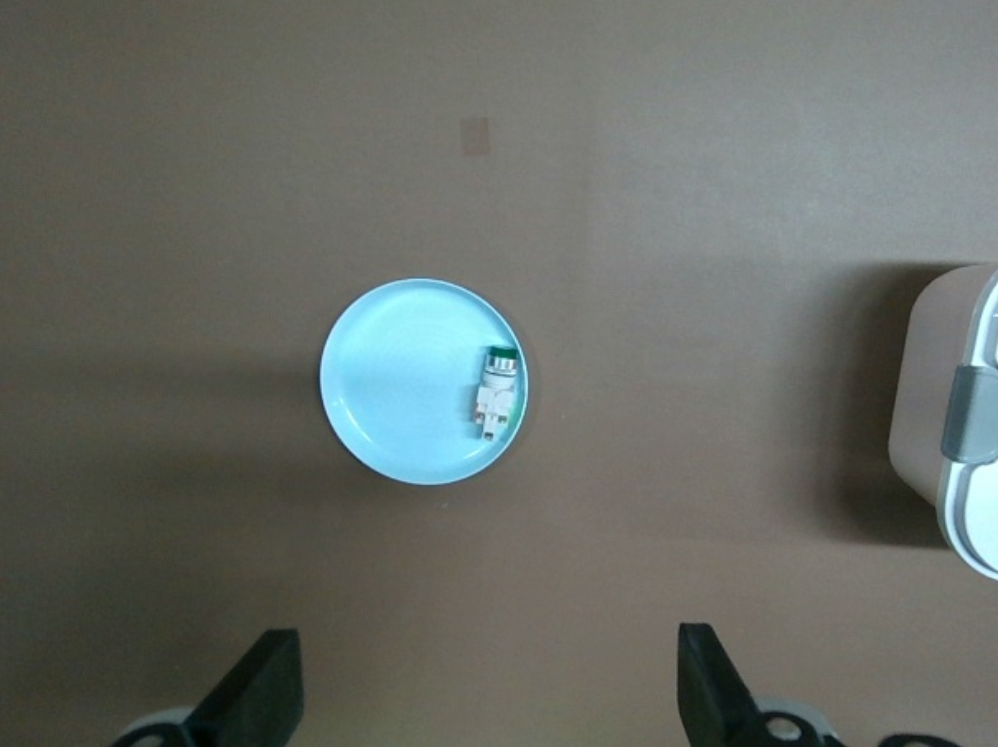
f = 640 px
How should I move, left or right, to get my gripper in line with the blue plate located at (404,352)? I'd say left.
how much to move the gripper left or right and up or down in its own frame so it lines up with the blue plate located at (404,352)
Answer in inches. You'd move 4.2 inches to the left and 2.7 inches up.
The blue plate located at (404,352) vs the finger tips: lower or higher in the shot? In the shot, the blue plate located at (404,352) appears higher than the finger tips.
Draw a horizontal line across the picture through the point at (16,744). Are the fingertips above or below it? In the picture, the fingertips are above the point at (16,744).
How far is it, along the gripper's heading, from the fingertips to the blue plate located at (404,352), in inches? Approx. 16.5 inches.
